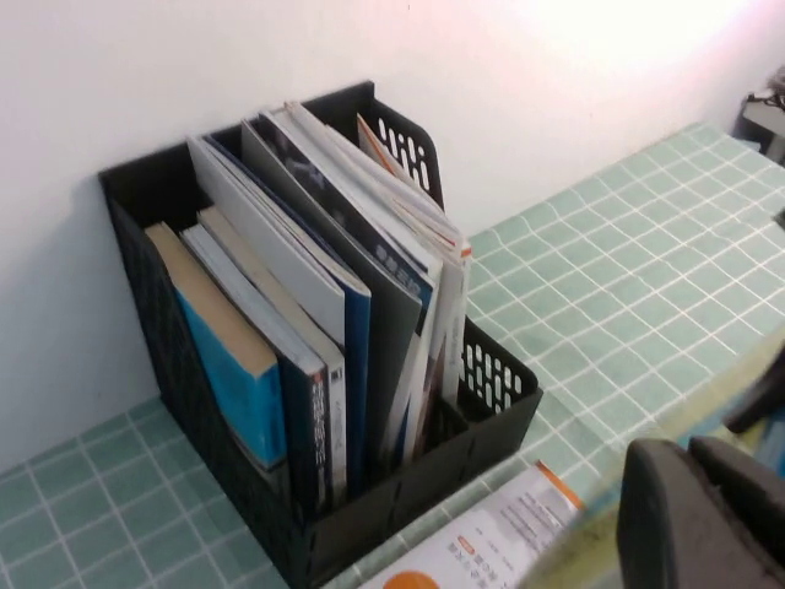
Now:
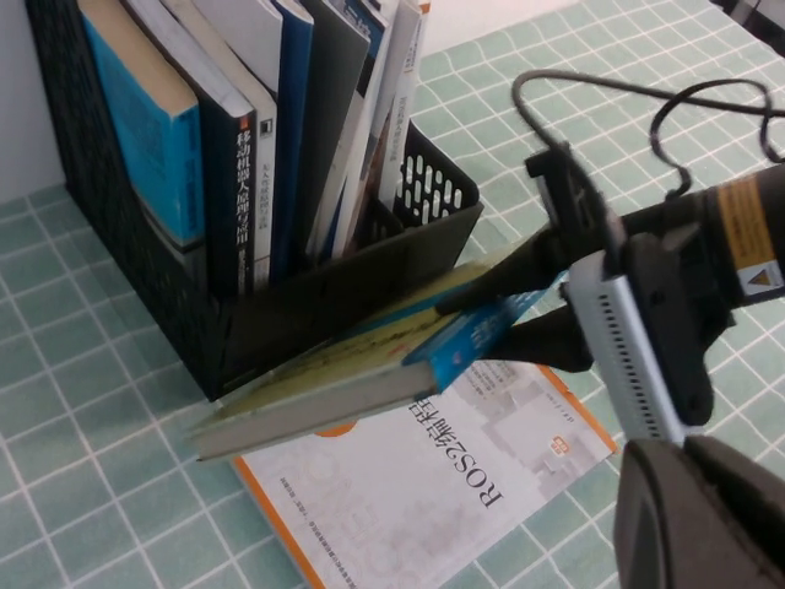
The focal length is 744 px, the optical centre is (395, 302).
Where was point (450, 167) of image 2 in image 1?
[508, 357]
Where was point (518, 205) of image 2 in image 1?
[578, 373]
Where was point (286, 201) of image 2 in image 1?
[357, 422]
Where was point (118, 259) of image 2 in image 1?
[209, 465]
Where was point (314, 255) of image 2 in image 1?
[386, 459]
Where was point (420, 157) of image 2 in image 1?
[478, 347]
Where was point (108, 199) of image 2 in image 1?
[200, 418]
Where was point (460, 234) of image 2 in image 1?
[524, 416]
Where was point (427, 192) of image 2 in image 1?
[488, 377]
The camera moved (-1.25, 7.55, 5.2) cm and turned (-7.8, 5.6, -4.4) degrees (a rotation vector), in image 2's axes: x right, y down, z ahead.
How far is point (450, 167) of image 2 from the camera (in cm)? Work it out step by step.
Same point in image 1: (508, 357)
Lens distortion: small
Corrected for the turn = (508, 357) rotated by (7.8, -5.6, 4.4) degrees = (434, 261)
Parallax in y = 261 − 167 = 94 px
Pixels from centre = 261 − 302 = -41 px
Depth = (focal length × move down − pixels from centre × move ahead) ÷ parallax = (744 × 7.55 − (-41) × 5.2) ÷ 94 = (5617.2 − (-213.2)) ÷ 94 = 5830.4 ÷ 94 = 62.0 cm
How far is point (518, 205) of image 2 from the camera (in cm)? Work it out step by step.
Same point in image 1: (578, 373)
Lens distortion: small
Corrected for the turn = (578, 373) rotated by (7.8, -5.6, 4.4) degrees = (500, 282)
Parallax in y = 282 − 205 = 77 px
Pixels from centre = 282 − 302 = -20 px
Depth = (focal length × move down − pixels from centre × move ahead) ÷ parallax = (744 × 7.55 − (-20) × 5.2) ÷ 77 = (5617.2 − (-104)) ÷ 77 = 5721.2 ÷ 77 = 74.3 cm
